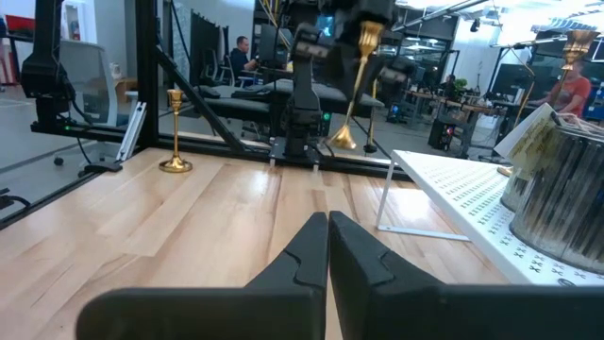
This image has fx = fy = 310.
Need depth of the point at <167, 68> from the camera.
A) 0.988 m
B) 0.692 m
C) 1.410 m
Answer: B
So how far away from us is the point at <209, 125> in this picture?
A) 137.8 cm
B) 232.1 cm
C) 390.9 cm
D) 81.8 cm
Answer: D
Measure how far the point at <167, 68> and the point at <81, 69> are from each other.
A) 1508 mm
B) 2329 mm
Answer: B
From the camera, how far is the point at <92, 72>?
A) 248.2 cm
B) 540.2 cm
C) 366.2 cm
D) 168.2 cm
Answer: A
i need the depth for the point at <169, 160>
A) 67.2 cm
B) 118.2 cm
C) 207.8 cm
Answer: A
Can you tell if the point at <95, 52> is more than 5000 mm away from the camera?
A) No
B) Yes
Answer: A
